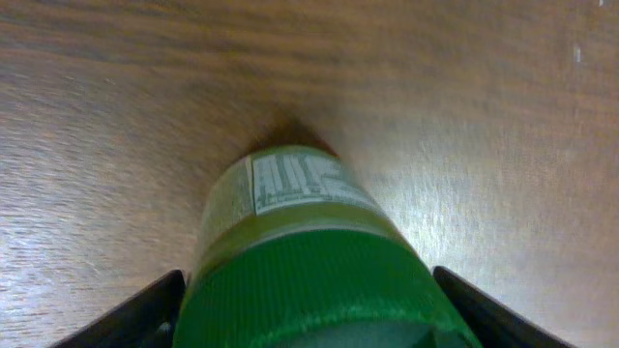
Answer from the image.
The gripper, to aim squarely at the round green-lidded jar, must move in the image up.
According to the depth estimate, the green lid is 2 inches from the camera.
